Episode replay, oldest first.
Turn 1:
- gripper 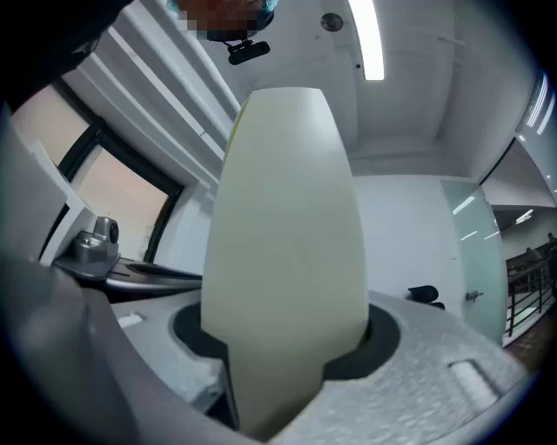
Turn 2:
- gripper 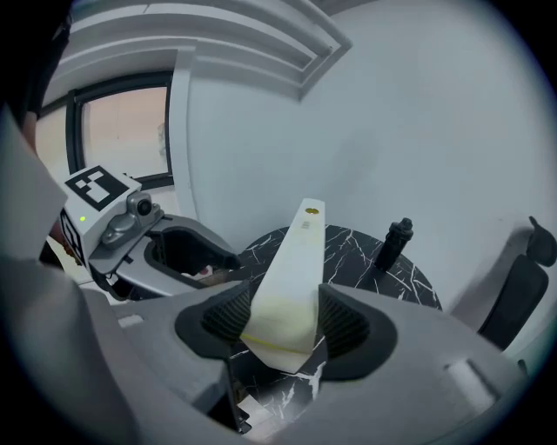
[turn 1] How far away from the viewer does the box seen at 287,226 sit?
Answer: 0.06 metres.
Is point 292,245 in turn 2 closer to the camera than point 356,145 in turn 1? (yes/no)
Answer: Yes.
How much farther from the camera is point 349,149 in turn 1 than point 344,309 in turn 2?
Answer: 1.99 metres.
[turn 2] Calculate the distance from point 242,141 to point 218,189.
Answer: 0.43 metres.
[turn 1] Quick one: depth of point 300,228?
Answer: 0.06 metres.
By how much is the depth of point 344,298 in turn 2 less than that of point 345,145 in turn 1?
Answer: 2.06 metres.
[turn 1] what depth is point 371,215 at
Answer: 1.33 metres.
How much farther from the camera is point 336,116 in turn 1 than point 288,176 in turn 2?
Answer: 0.45 metres.
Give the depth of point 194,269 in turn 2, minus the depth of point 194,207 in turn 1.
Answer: -0.82 metres.
